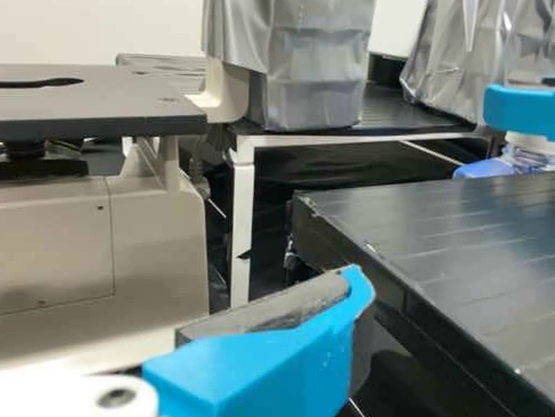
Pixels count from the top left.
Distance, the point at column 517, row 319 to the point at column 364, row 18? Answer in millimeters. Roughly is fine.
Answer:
The segment joining the point at column 517, row 319 and the point at column 364, row 18 has a length of 264 mm.
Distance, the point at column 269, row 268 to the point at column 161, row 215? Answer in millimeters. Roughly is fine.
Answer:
The segment joining the point at column 269, row 268 and the point at column 161, row 215 has a length of 166 mm.
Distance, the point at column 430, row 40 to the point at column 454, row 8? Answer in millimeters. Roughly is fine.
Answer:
The segment joining the point at column 430, row 40 and the point at column 454, row 8 has a length of 50 mm.
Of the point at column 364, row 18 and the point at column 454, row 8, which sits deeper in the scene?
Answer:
In terms of distance to the camera, between the point at column 364, row 18 and the point at column 454, row 8 the larger belongs to the point at column 454, row 8.
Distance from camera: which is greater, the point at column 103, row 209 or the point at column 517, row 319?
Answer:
Comparing the point at column 103, row 209 with the point at column 517, row 319, the object at greater depth is the point at column 103, row 209.
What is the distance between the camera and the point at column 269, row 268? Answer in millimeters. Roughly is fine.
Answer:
In camera coordinates, the point at column 269, row 268 has a depth of 481 mm.
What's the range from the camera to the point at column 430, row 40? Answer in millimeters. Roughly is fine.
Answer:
Relative to the camera, the point at column 430, row 40 sits at a depth of 498 mm.
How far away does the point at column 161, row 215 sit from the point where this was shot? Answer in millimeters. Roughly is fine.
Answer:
The distance between the lens and the point at column 161, row 215 is 340 mm.
